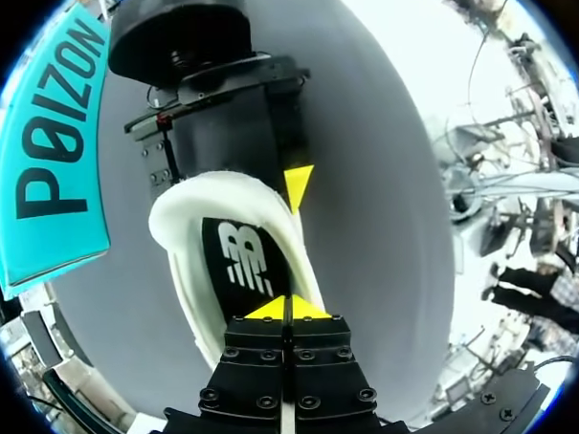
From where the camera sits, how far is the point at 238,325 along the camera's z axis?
0.079 metres

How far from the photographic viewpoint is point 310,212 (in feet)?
0.589

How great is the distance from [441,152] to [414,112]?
2.424 feet

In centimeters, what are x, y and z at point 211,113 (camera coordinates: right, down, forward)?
(-7.6, -10.2, 16.9)

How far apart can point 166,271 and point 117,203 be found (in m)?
0.100

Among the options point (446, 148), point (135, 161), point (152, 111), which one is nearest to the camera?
point (152, 111)

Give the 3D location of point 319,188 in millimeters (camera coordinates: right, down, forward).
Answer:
(27, -25, 179)

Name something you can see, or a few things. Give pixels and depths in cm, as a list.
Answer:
- black insole (241, 264): 13.8 cm

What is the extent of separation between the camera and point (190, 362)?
0.184 metres

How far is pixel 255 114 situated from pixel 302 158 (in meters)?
0.084

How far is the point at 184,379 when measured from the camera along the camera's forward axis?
0.186 metres

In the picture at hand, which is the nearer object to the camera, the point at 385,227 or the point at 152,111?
the point at 152,111

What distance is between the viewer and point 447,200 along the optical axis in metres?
0.188

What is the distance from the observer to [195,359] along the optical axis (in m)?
0.184

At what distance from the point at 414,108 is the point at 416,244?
0.159 meters

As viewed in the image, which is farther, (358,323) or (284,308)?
(358,323)

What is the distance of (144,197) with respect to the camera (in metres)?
0.170

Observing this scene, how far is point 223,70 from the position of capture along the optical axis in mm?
93
